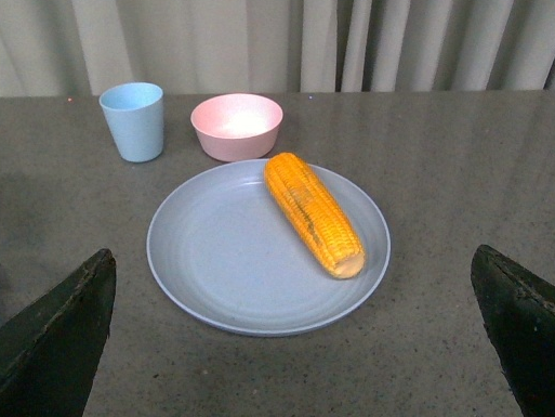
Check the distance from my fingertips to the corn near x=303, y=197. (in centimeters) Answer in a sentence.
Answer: The gap from the gripper tips to the corn near x=303, y=197 is around 31.4 cm.
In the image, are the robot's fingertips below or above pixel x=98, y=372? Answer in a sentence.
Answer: In the image, the robot's fingertips are above pixel x=98, y=372.
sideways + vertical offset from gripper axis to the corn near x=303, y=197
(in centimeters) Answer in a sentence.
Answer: In the gripper's frame, pointing the fingers straight at the corn near x=303, y=197 calls for a shift of 3.6 cm to the right and 16.6 cm down.
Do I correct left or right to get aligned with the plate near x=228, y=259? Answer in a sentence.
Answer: To grasp the plate near x=228, y=259, the jaws have to slide left.
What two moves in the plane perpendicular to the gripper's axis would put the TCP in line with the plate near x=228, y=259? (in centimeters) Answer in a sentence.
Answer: To line the gripper up with the plate near x=228, y=259 in its own frame, it should move 3.5 cm to the left and 21.5 cm down.
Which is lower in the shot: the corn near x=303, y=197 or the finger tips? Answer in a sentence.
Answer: The finger tips are lower in the shot.
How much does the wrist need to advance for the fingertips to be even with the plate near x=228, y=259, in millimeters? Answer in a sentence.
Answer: For the fingertips to be even with the plate near x=228, y=259, the arm must advance 232 mm.
